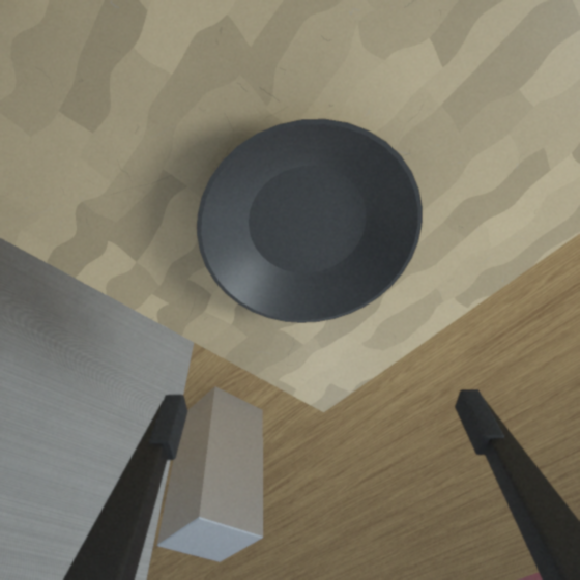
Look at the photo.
Relative to my fingers, the spot at pixel column 462, row 91 is on my right.
The left/right gap between the gripper fingers and the spot at pixel column 180, row 263 measures 9 cm left.
To be level with the plate at column 309, row 221, the gripper must still advance 16 cm.
The scene depth at the spot at pixel column 462, row 91 is 23 cm.
The spot at pixel column 180, row 263 sits 29 cm from the camera.
From the end effector fingertips to the spot at pixel column 290, row 196 it is 16 cm.
